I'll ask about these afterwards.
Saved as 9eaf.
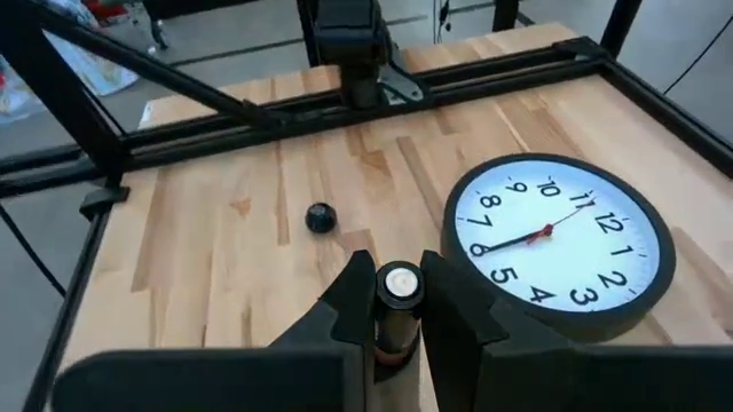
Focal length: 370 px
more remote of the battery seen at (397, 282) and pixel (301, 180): pixel (301, 180)
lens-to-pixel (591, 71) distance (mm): 576
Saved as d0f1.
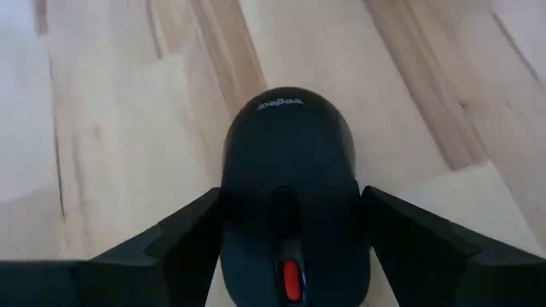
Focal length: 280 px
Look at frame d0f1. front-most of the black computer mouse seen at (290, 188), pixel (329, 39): black computer mouse seen at (290, 188)
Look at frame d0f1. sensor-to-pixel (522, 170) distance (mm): 117
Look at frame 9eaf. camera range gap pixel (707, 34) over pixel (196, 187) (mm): 1677
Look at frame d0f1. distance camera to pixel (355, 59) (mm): 138
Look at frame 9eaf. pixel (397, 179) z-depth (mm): 473
